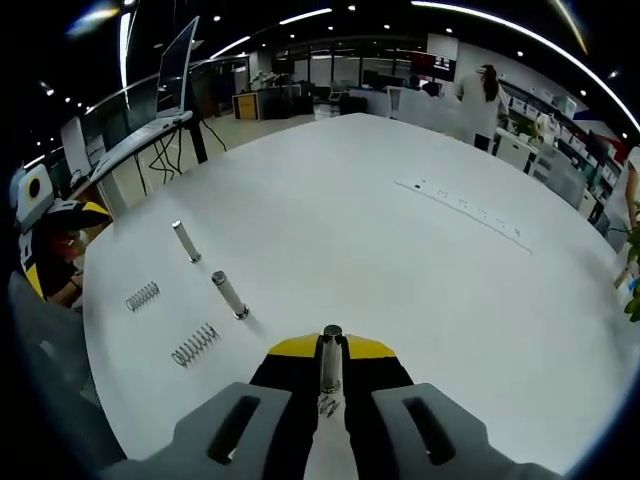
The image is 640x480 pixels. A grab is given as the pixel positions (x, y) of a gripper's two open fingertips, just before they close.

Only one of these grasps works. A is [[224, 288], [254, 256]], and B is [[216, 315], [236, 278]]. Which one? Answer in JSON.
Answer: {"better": "B", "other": "finger_hits_object"}

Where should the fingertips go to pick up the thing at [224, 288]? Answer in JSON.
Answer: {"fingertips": [[208, 304], [254, 288]]}

